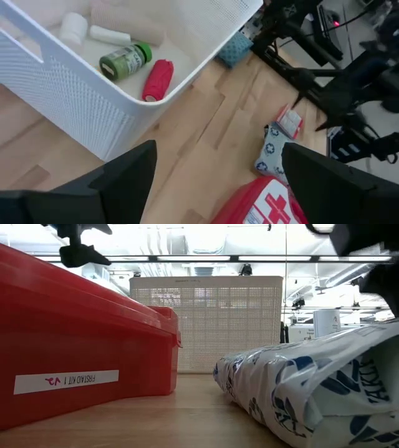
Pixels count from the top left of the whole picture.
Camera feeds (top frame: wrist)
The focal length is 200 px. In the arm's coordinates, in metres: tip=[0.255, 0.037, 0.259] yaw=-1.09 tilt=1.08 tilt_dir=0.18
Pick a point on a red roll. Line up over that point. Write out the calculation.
Red roll: pixel (157, 79)
Spot straight below the gripper: (122, 222)
Error right in the picture ≈ 0.000 m
Error up in the picture ≈ 0.251 m
Picture right, in the arm's axes = (cos(yaw), sin(yaw)) = (cos(-1.09), sin(-1.09)) = (0.462, -0.887)
Picture up, in the arm's axes = (-sin(yaw), cos(yaw)) = (0.887, 0.462)
Move = error right × picture right + error up × picture up = 0.000 × (0.462, -0.887) + 0.251 × (0.887, 0.462) = (0.223, 0.116) m
Goal = tip + move = (0.255, 0.037) + (0.223, 0.116) = (0.478, 0.153) m
Distance to move = √(0.223² + 0.116²) = 0.251 m
Lined up to begin with (within 0.02 m)? 0.251 ≥ 0.02, so no
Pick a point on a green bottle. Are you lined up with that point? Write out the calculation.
Green bottle: pixel (124, 60)
Spot straight below the gripper: (122, 222)
Error right in the picture ≈ -0.070 m
Error up in the picture ≈ 0.262 m
Picture right, in the arm's axes = (cos(yaw), sin(yaw)) = (cos(-1.09), sin(-1.09)) = (0.462, -0.887)
Picture up, in the arm's axes = (-sin(yaw), cos(yaw)) = (0.887, 0.462)
Move = error right × picture right + error up × picture up = -0.070 × (0.462, -0.887) + 0.262 × (0.887, 0.462) = (0.200, 0.183) m
Goal = tip + move = (0.255, 0.037) + (0.200, 0.183) = (0.455, 0.220) m
Distance to move = √(0.200² + 0.183²) = 0.271 m
Lined up (within 0.02 m)? 0.271 ≥ 0.02, so no
